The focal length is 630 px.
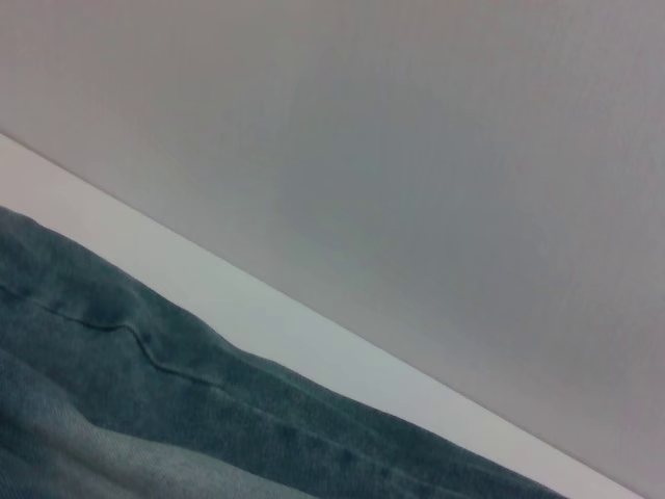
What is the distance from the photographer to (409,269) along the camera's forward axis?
1.192 ft

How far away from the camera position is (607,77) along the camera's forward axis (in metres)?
0.27

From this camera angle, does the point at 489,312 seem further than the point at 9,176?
No

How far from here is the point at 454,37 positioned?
11.97 inches

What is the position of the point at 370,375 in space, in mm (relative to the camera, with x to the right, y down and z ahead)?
(18, 73, 369)

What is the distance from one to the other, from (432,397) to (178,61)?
0.876ft

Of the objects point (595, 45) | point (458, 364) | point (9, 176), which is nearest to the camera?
point (595, 45)

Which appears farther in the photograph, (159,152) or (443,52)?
(159,152)

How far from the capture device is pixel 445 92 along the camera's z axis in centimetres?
31.5

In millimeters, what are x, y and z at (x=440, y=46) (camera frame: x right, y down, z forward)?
(49, -100, 309)

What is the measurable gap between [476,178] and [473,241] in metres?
0.04

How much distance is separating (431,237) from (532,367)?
3.48 inches

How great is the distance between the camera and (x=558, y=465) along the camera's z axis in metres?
0.34

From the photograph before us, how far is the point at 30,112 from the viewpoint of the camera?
528mm

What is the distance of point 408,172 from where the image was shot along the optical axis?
0.34 meters

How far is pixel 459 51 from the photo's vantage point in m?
0.30

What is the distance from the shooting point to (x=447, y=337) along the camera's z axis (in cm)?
36.5

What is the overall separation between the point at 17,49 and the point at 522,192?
0.42 meters

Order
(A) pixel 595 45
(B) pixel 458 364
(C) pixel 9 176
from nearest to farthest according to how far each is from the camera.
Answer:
(A) pixel 595 45
(B) pixel 458 364
(C) pixel 9 176

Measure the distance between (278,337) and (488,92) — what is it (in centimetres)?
18.6

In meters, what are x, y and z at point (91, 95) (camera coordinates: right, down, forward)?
(-0.185, -0.117, 0.475)

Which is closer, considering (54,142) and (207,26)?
(207,26)

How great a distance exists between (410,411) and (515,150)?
0.496ft
